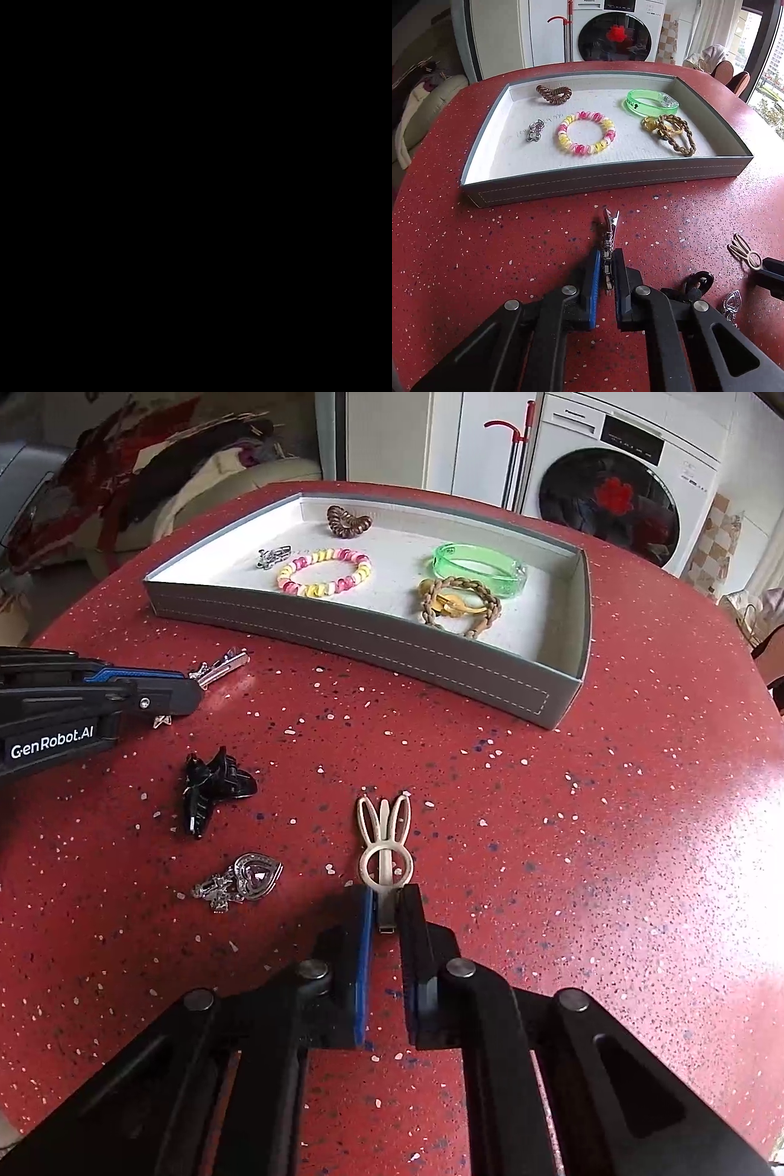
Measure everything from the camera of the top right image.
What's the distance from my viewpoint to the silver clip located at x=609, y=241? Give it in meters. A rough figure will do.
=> 0.13
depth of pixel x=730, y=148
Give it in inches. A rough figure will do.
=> 7
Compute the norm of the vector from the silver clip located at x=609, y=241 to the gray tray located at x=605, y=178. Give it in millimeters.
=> 49
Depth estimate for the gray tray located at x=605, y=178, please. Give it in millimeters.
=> 145
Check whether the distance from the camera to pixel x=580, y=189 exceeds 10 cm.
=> Yes
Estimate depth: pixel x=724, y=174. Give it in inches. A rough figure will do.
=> 6
